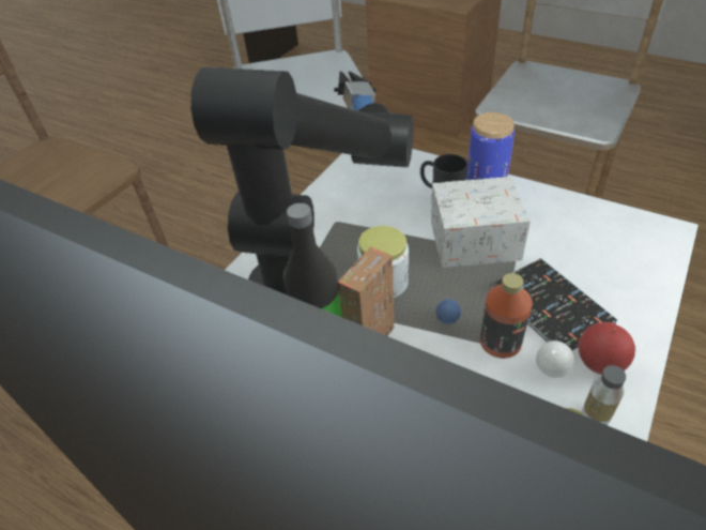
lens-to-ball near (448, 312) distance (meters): 0.93
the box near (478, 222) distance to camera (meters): 0.99
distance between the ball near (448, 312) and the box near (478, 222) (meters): 0.18
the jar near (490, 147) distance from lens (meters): 1.11
